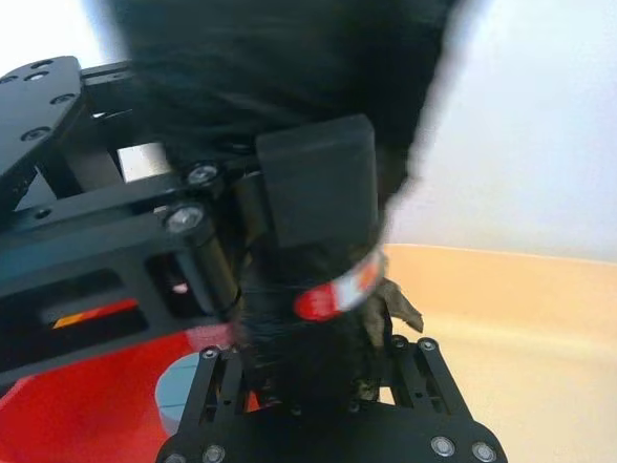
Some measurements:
Of the two, the spot at pixel <421, 453> and the spot at pixel <614, 209>, the one nearest the camera is the spot at pixel <421, 453>.
Looking at the spot at pixel <46, 55> and the spot at pixel <410, 396>, the one further back is the spot at pixel <46, 55>.
The Euclidean distance from the spot at pixel <410, 396> to the spot at pixel <421, 453> measures 3.2 centimeters.
